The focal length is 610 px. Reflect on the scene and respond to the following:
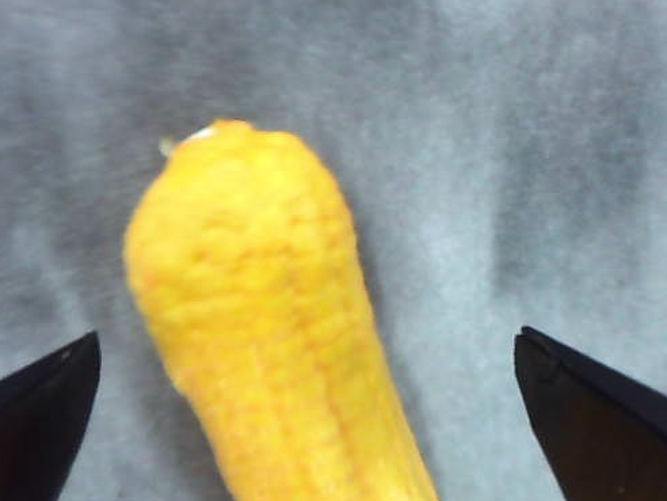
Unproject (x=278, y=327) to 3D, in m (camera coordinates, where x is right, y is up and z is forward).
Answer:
(-0.010, -0.014, 0.114)

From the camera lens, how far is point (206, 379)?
11.8cm

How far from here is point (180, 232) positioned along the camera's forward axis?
0.112m

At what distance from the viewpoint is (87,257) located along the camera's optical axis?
0.148 meters

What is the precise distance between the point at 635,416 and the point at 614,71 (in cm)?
8.8

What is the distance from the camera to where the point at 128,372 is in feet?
0.504

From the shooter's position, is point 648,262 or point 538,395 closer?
point 538,395

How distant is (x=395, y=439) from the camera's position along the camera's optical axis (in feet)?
0.417

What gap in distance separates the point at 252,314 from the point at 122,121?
0.204 ft

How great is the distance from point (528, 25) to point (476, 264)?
5.8cm

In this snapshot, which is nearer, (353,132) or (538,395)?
(538,395)

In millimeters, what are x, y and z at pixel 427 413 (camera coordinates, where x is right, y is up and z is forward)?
(24, -42, 161)

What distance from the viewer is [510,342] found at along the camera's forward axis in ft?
0.522

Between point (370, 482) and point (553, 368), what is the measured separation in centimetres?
4.2

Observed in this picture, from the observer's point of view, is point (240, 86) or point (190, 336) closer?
point (190, 336)

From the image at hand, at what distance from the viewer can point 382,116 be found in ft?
0.479

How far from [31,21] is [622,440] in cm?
14.5

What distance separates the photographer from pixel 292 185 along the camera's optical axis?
112 mm

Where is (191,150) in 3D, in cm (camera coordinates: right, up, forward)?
(-2.7, 1.9, 11.6)

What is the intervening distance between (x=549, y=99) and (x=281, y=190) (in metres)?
0.075

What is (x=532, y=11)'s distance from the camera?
0.144 m
